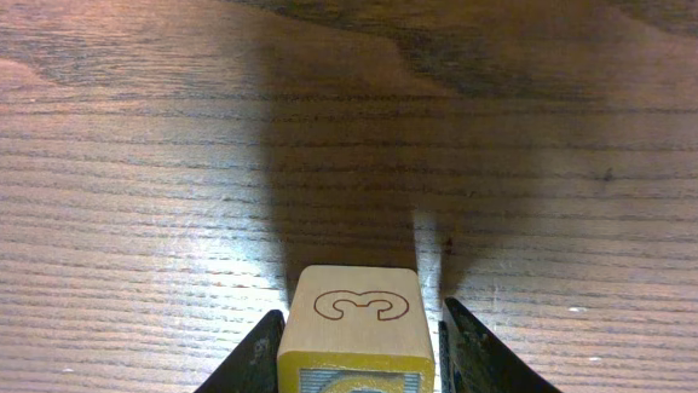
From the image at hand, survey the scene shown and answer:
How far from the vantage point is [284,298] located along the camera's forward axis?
0.342 feet

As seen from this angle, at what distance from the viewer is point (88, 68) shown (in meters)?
0.086

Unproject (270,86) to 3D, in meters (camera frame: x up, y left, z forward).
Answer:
(0.024, 0.017, 0.085)

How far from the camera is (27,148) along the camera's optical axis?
0.307 feet

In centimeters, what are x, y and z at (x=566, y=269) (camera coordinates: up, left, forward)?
(-1.8, -5.4, 9.6)

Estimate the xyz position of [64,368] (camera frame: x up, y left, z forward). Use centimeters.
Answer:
(-5.1, 8.5, 11.8)

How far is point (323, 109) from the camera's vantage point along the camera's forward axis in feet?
0.284

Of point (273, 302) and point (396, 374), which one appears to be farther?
point (273, 302)

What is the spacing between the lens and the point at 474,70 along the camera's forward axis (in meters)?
0.082

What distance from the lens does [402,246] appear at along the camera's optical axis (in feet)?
0.318

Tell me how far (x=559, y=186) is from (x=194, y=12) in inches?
3.49

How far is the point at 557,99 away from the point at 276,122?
0.200 ft

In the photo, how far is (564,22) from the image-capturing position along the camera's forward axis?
0.078m

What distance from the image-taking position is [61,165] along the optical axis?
9.5cm

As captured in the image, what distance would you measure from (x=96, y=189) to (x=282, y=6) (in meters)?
0.063

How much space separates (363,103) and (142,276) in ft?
0.243

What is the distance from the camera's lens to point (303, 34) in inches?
3.21

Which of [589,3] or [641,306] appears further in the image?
[641,306]

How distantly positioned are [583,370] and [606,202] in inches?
1.97

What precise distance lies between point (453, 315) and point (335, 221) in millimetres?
34
